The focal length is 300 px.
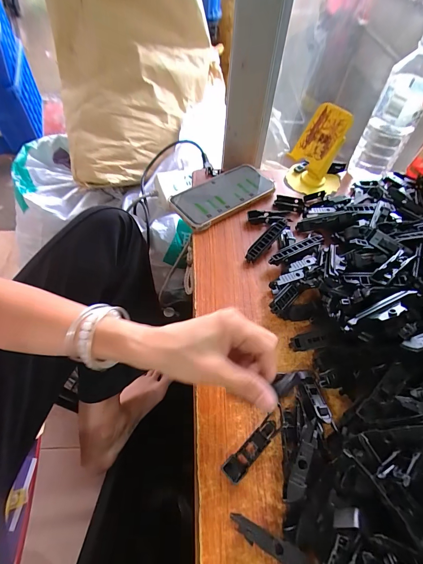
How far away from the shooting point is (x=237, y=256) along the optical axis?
0.42 meters

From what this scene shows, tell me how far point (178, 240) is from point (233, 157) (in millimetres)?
197

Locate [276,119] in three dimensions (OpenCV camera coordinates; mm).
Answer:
(170, -425, 794)

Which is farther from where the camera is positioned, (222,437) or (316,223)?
(316,223)

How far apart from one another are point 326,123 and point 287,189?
0.11m

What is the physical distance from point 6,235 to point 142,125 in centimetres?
87.3

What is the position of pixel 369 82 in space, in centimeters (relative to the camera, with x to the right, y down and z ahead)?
(27.9, -35.3, 53.6)

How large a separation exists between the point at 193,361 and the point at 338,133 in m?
0.41

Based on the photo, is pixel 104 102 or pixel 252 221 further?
pixel 104 102

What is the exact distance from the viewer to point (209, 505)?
9.84 inches

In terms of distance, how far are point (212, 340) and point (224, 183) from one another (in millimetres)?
336

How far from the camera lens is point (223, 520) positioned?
245mm

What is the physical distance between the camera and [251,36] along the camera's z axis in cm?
40.3

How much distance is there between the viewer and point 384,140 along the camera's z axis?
1.575ft

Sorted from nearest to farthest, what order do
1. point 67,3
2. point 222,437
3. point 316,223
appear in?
point 222,437 → point 316,223 → point 67,3

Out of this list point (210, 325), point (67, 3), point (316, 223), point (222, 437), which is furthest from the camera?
point (67, 3)

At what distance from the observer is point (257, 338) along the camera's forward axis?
0.787 ft

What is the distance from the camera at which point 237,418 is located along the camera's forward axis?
0.960 ft

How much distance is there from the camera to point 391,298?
0.949 feet

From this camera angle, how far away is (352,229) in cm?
40.5

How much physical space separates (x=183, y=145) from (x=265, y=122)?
0.19 m

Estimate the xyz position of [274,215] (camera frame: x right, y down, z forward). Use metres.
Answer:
(0.094, -0.100, 0.456)

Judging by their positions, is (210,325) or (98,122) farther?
(98,122)
